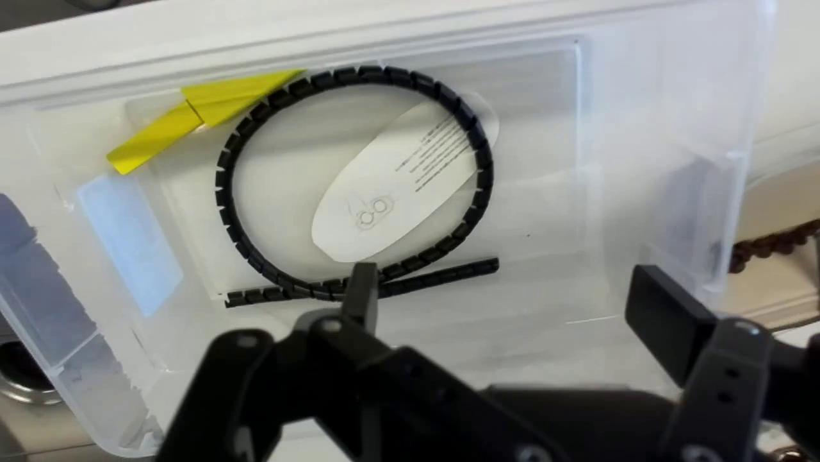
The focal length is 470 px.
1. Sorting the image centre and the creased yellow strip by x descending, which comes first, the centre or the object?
the centre
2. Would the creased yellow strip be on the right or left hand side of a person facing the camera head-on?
right
